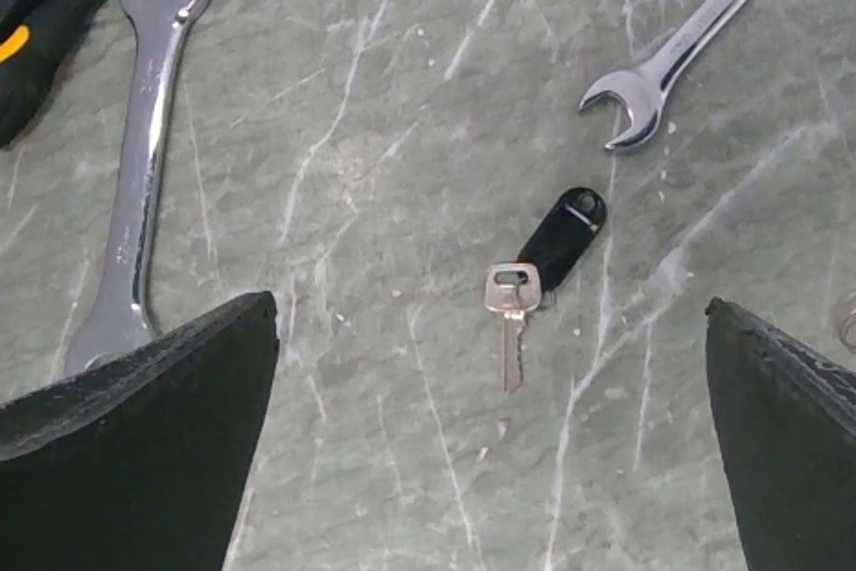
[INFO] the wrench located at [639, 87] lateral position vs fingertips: 55 millimeters to the right
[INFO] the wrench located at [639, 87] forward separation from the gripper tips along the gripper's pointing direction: 179 millimeters
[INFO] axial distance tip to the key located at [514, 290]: 107 millimeters
